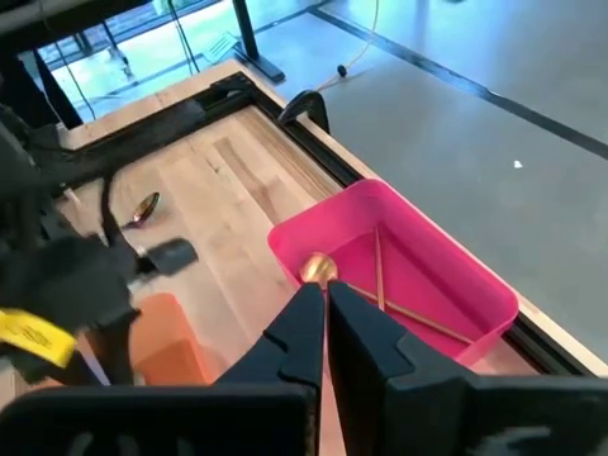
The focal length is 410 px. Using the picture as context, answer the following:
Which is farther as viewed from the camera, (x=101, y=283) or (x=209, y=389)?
(x=101, y=283)

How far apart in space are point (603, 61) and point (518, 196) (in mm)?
1042

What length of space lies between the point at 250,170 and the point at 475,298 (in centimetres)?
32.8

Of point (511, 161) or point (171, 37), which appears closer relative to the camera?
point (511, 161)

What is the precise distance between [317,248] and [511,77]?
81.40 inches

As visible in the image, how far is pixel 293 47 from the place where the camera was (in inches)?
105.08

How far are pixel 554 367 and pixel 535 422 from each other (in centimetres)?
33.4

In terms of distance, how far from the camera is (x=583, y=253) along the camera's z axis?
4.440ft

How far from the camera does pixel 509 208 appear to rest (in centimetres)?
152.8

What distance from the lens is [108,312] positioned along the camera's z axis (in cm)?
22.4

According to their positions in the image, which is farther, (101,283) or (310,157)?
(310,157)

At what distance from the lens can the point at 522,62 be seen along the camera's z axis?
6.990 ft

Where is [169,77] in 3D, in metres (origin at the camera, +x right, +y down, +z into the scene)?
(-0.868, -0.963, 2.589)

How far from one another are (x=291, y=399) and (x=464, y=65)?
2.483m

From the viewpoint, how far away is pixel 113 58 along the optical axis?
2914mm

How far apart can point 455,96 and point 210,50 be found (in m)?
1.646

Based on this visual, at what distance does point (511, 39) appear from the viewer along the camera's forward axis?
7.531 ft

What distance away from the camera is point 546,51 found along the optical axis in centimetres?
216.2

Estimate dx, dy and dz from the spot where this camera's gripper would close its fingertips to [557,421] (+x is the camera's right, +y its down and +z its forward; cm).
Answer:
(1.7, -0.2, -7.3)

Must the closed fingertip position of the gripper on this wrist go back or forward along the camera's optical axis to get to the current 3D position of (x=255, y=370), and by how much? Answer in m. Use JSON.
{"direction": "back", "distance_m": 0.049}

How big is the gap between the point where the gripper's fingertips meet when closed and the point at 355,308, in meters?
0.023

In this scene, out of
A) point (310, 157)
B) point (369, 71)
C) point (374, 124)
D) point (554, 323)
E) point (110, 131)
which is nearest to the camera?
point (554, 323)

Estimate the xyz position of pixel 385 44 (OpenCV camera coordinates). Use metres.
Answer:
(0.487, -1.101, 2.493)

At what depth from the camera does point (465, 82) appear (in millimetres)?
2096

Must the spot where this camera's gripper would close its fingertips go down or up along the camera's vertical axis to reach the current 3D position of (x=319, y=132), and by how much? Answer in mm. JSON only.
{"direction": "up", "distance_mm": 149}

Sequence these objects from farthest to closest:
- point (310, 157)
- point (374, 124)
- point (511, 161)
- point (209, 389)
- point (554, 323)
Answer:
point (374, 124), point (511, 161), point (310, 157), point (554, 323), point (209, 389)

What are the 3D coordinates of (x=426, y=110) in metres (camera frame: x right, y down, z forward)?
(0.583, -0.562, 2.001)
